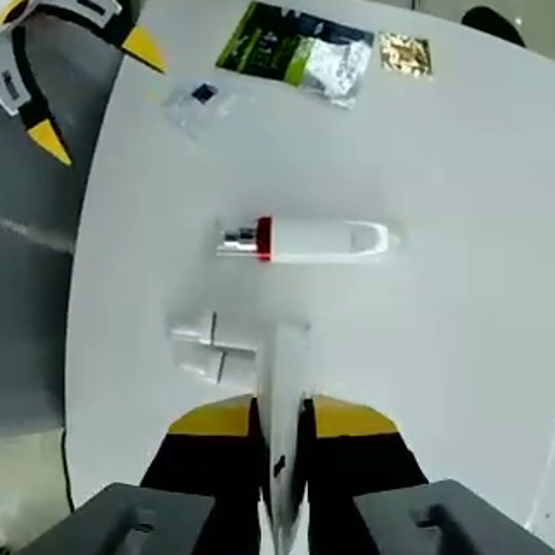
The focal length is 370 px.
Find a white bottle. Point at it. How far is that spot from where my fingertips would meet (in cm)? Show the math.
Where the fingertips would meet: pixel (313, 387), depth ≈ 12.8 cm
White bottle: pixel (274, 237), depth ≈ 30.1 cm
Forward = object depth - fingertip depth = 30.1 - 12.8 = 17.3 cm
Right of the fingertips ≈ -1.9 cm
Down from the fingertips ≈ -5.6 cm
Straight-line distance = √(forward² + right² + down²) = √(17.3² + (-1.9)² + (-5.6)²) = 18.3 cm
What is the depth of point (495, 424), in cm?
31.7
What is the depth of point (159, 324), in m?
0.320
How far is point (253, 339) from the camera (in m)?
0.301
